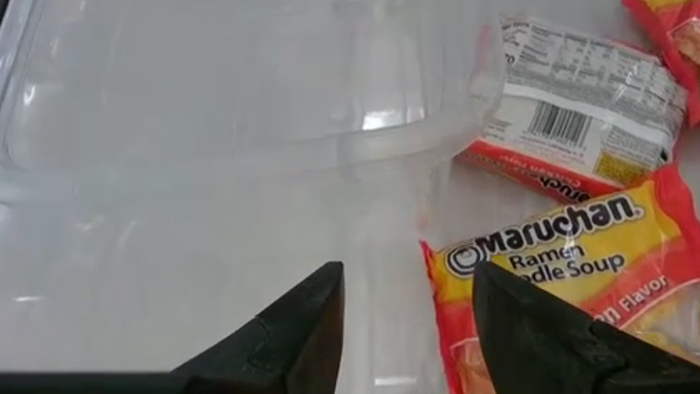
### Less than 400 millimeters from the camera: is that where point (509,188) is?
yes

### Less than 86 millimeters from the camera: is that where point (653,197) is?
no

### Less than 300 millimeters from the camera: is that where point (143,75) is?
no

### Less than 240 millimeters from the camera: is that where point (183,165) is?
no

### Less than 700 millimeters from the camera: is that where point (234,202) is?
yes

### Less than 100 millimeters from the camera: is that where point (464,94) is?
no

